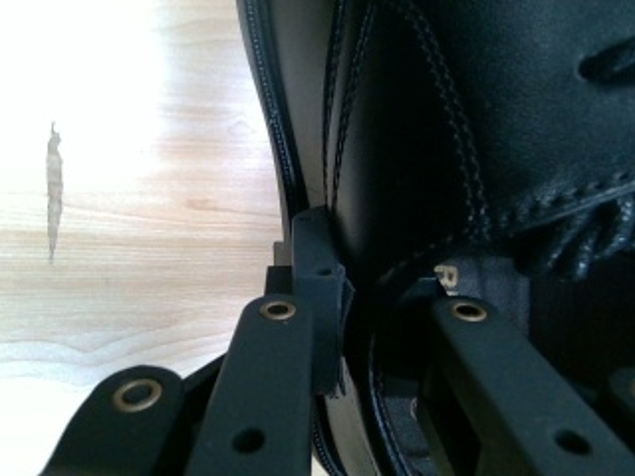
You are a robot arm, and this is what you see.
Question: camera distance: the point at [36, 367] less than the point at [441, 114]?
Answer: No

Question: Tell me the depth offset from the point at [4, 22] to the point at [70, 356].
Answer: 0.04 m

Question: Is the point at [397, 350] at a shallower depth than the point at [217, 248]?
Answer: Yes

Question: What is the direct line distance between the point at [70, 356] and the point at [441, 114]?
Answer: 0.32 m

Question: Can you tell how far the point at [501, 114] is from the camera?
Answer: 0.07 m

